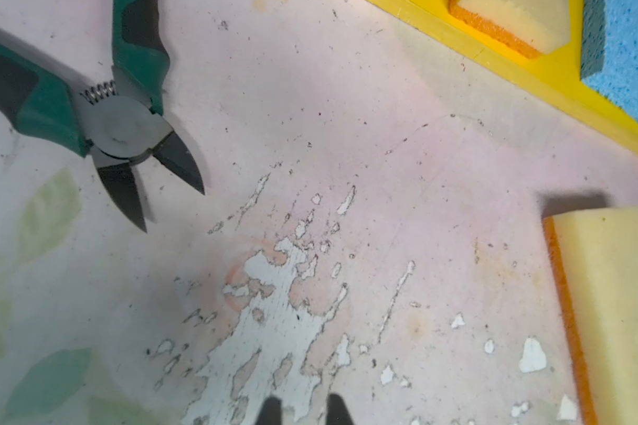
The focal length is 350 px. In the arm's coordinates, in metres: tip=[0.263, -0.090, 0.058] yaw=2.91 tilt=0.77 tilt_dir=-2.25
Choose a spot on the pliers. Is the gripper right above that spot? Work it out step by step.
Pliers: pixel (108, 122)
Where the gripper would land: (246, 371)
Offset right in the image ≈ -0.056 m
Offset up in the image ≈ 0.084 m
Image right, in the arm's axes = (cos(yaw), sin(yaw)) = (cos(2.91), sin(2.91)) = (-0.973, 0.230)
Image up, in the arm's axes = (-sin(yaw), cos(yaw)) = (-0.230, -0.973)
Move = offset right · image right + offset up · image up = -0.056 · (-0.973, 0.230) + 0.084 · (-0.230, -0.973) = (0.035, -0.095) m
New position = tip + move = (0.263, -0.090) + (0.035, -0.095) = (0.298, -0.185) m
Length of the move = √(0.035² + (-0.095)²) = 0.101 m
Lined up (within 0.02 m)? 0.101 ≥ 0.02, so no
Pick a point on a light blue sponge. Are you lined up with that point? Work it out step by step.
Light blue sponge: pixel (626, 69)
Where the gripper would land: (246, 371)
Offset right in the image ≈ 0.238 m
Offset up in the image ≈ 0.159 m
Image right, in the arm's axes = (cos(yaw), sin(yaw)) = (cos(2.91), sin(2.91)) = (-0.973, 0.230)
Image up, in the arm's axes = (-sin(yaw), cos(yaw)) = (-0.230, -0.973)
Move = offset right · image right + offset up · image up = 0.238 · (-0.973, 0.230) + 0.159 · (-0.230, -0.973) = (-0.268, -0.100) m
New position = tip + move = (0.263, -0.090) + (-0.268, -0.100) = (-0.005, -0.190) m
Length of the move = √((-0.268)² + (-0.100)²) = 0.286 m
Lined up (within 0.02 m)? 0.286 ≥ 0.02, so no
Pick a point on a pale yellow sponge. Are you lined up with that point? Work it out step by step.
Pale yellow sponge: pixel (629, 362)
Where the gripper would land: (246, 371)
Offset right in the image ≈ 0.203 m
Offset up in the image ≈ -0.008 m, after correcting for the viewing angle (in raw pixels, the point is above the landing spot)
Image right, in the arm's axes = (cos(yaw), sin(yaw)) = (cos(2.91), sin(2.91)) = (-0.973, 0.230)
Image up, in the arm's axes = (-sin(yaw), cos(yaw)) = (-0.230, -0.973)
Move = offset right · image right + offset up · image up = 0.203 · (-0.973, 0.230) + (-0.008) · (-0.230, -0.973) = (-0.196, 0.054) m
New position = tip + move = (0.263, -0.090) + (-0.196, 0.054) = (0.067, -0.036) m
Length of the move = √((-0.196)² + 0.054²) = 0.203 m
Lined up (within 0.02 m)? 0.203 ≥ 0.02, so no
